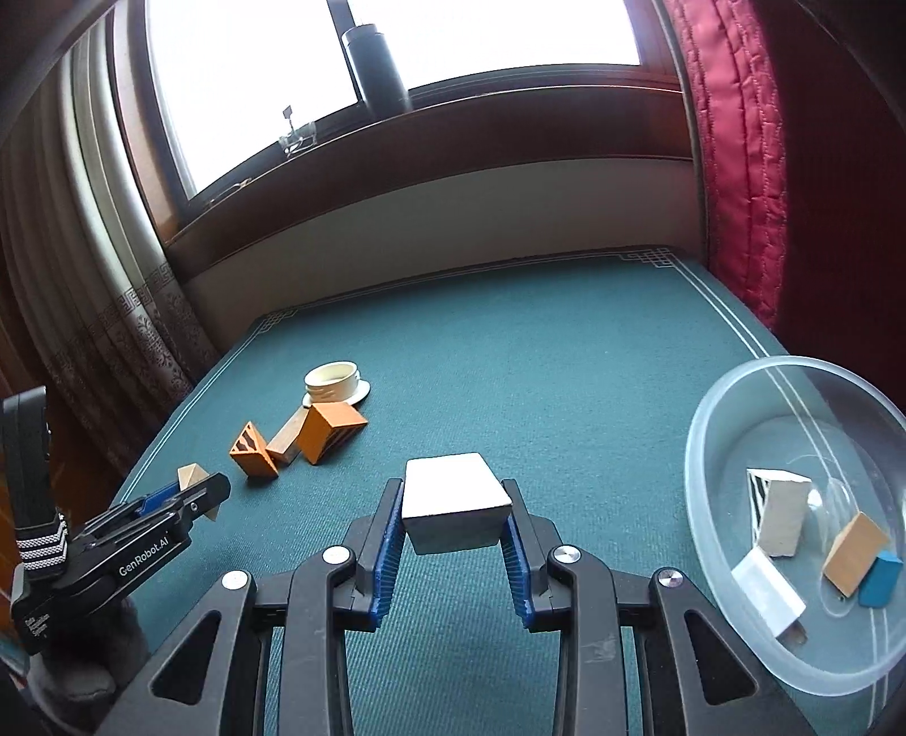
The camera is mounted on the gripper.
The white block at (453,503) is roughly 32 mm across.
